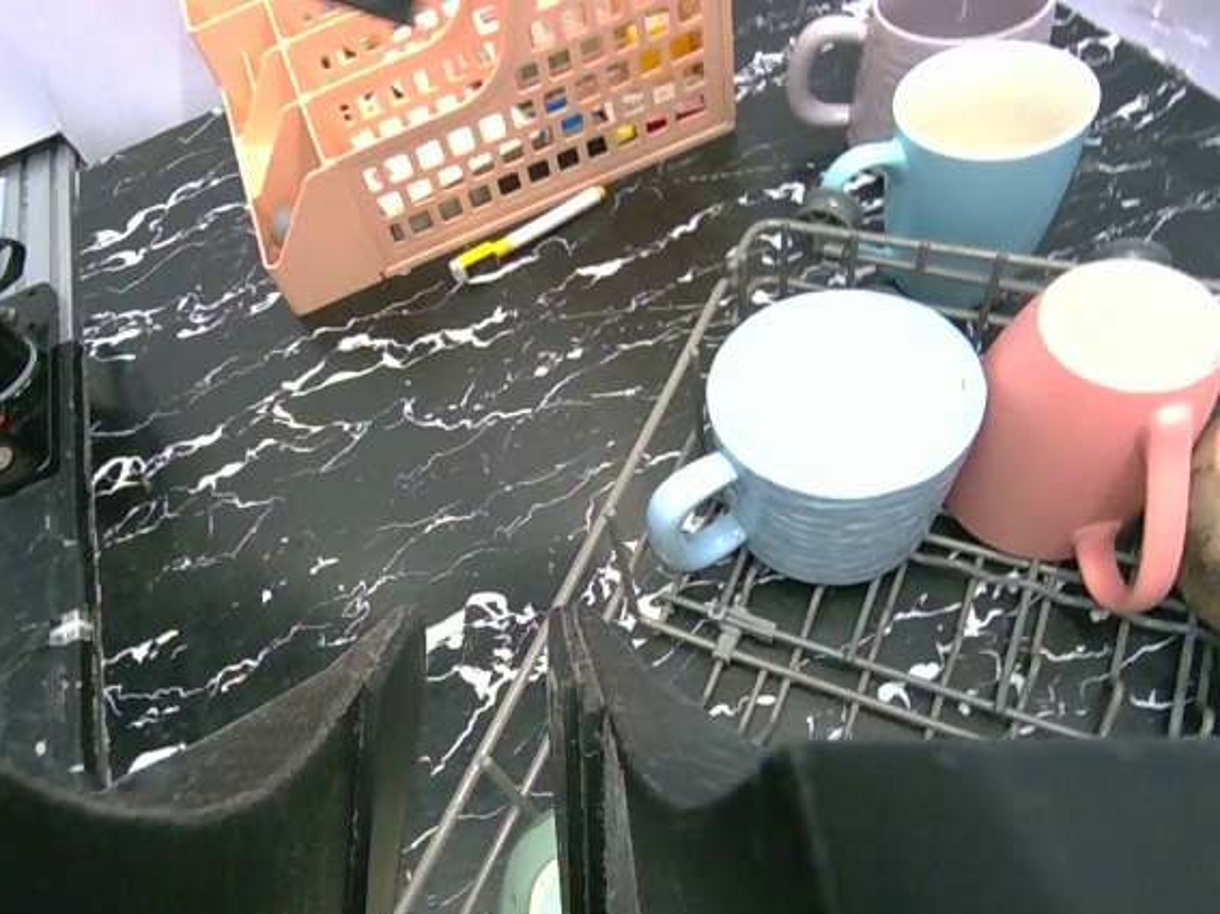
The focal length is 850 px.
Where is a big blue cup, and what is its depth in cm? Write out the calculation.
Position in the image: (977, 160)
Edge pixels: (894, 101), (1065, 187)
Size in the image = √((1065 - 894)² + (187 - 101)²) = 191 px
Real size ≈ 8.4 cm
Distance from the camera = focal length × real size / size in the image = 850 × 8.4 / 191 = 37.4 cm
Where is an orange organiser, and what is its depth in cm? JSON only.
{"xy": [390, 145], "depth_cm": 49.3}
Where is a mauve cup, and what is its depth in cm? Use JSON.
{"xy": [891, 37], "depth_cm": 44.4}
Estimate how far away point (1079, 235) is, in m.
0.453
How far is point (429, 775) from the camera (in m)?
0.379
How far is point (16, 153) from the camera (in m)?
0.764
